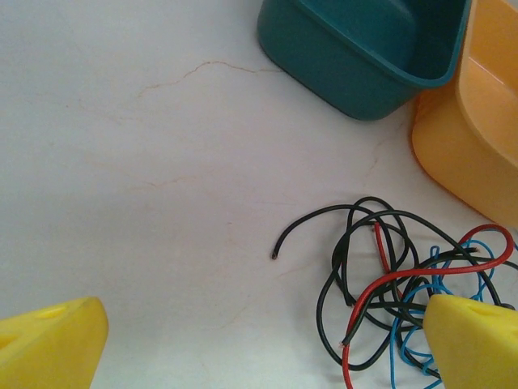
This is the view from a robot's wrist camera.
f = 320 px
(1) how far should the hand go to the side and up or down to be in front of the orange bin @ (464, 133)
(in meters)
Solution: 0.149 to the right; 0.011 up
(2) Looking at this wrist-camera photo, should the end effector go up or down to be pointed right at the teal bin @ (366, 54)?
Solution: up
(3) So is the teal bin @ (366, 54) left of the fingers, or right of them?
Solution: right
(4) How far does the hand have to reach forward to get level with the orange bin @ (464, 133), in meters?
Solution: 0.162
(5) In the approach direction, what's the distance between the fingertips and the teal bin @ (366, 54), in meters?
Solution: 0.162
